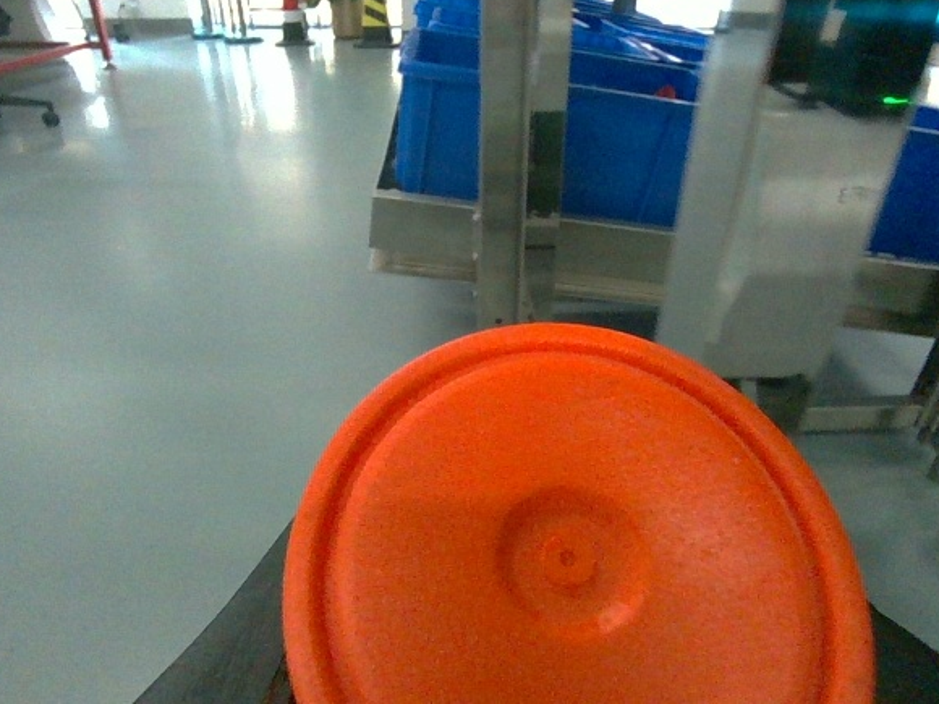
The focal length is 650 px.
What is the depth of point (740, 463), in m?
0.07
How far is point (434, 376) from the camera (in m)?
0.07
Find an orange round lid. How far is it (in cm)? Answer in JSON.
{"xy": [552, 517], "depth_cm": 6.4}
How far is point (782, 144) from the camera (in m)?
0.14
